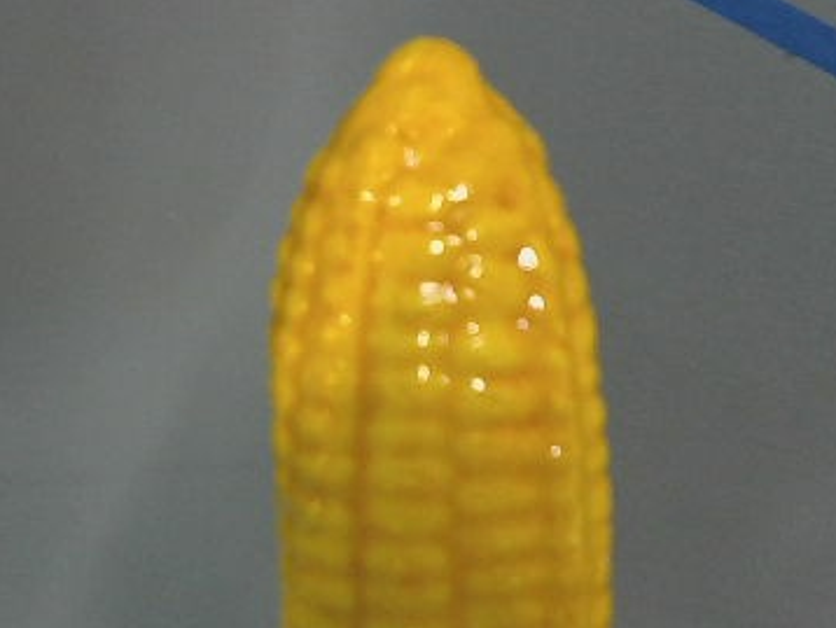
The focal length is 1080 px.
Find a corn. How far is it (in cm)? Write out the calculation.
Location: (440, 444)
Endpoints: (276, 415), (602, 407)
Size in pixels = √((602 − 276)² + (415 − 407)²) = 326 px
Actual size ≈ 3.9 cm
Distance = focal length × actual size / size in pixels = 1080 × 3.9 / 326 = 12.9 cm
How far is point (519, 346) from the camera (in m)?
0.124
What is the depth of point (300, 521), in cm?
12.9
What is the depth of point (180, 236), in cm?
31.1
